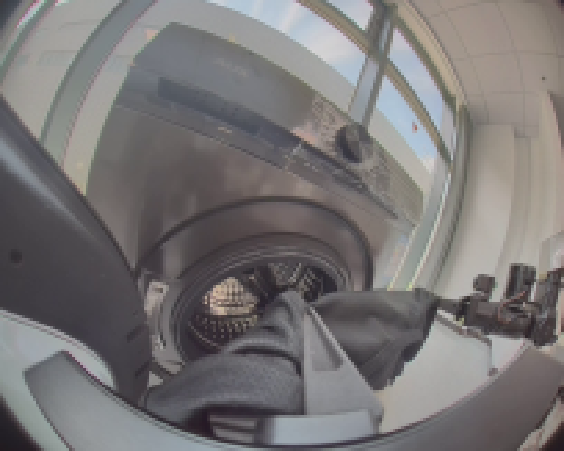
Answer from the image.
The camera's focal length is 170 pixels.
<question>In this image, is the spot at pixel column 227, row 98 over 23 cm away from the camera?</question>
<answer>No</answer>
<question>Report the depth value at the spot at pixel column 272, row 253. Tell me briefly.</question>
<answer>About 22 cm.</answer>
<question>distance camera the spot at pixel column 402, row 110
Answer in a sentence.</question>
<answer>The depth is 107 cm.</answer>
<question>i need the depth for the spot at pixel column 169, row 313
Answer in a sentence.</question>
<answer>Its depth is about 19 cm.</answer>
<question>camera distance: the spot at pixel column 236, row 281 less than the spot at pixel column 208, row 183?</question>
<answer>No</answer>
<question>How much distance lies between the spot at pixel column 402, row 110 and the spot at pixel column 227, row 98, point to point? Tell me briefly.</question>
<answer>Approximately 170 cm.</answer>
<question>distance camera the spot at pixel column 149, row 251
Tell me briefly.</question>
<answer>Roughly 16 cm.</answer>
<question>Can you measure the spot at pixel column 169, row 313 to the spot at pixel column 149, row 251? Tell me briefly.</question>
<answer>approx 9 cm</answer>
